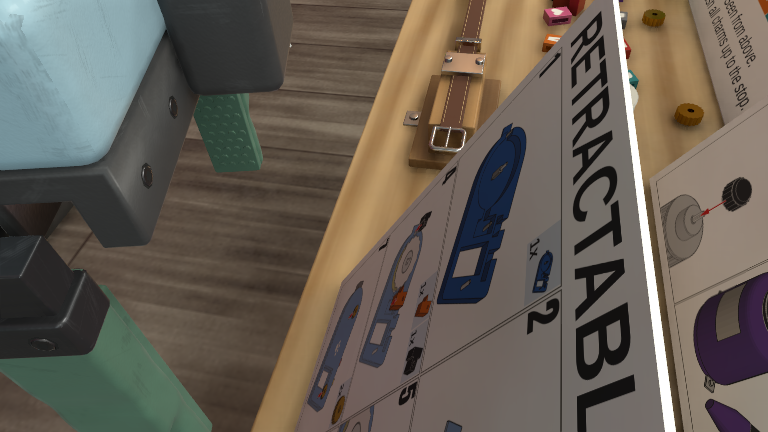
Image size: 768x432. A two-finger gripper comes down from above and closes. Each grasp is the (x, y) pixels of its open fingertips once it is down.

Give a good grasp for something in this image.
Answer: [[633, 18], [672, 25]]

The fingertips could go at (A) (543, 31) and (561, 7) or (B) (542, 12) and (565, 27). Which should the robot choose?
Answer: B

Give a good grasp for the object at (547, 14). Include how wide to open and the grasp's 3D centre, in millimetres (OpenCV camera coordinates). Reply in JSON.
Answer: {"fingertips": [[541, 9], [557, 31]], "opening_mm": 58, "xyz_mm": [216, -255, 714]}

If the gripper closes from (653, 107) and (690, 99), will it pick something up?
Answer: No

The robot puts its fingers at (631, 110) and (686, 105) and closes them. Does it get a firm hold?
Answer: No

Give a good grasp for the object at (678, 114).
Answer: [[663, 112], [711, 126]]

